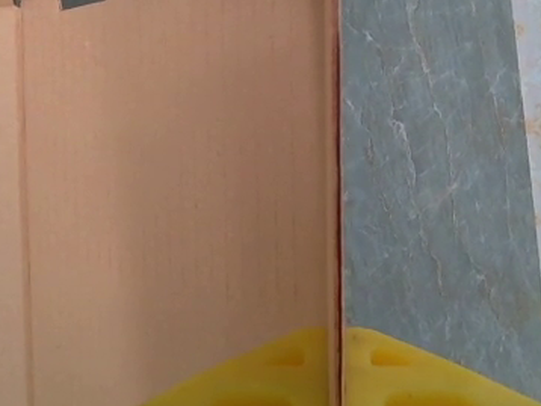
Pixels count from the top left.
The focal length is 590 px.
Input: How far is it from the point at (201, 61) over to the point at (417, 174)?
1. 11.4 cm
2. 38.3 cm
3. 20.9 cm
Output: 3
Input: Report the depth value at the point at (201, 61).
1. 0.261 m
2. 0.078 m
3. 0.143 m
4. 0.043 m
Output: 3
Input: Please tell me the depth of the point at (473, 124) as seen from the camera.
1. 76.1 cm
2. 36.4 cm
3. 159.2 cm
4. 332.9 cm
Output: 2
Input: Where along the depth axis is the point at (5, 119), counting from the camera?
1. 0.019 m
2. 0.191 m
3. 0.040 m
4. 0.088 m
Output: 2
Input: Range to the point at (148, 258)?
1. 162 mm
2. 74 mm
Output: 1
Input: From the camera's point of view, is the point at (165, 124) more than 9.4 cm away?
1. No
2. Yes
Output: 2
